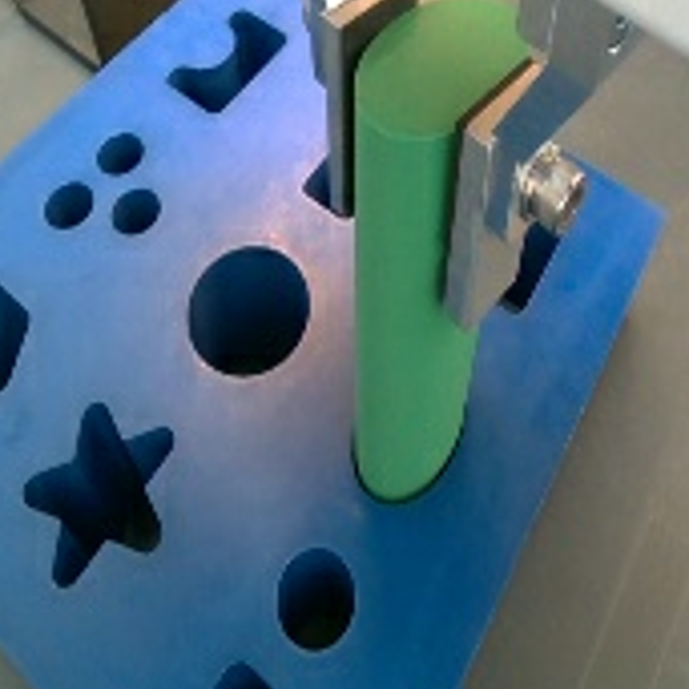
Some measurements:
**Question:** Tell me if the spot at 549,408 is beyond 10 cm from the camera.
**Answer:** yep

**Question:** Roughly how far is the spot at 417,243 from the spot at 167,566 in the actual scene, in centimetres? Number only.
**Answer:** 11.0

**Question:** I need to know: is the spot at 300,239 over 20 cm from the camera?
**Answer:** yep

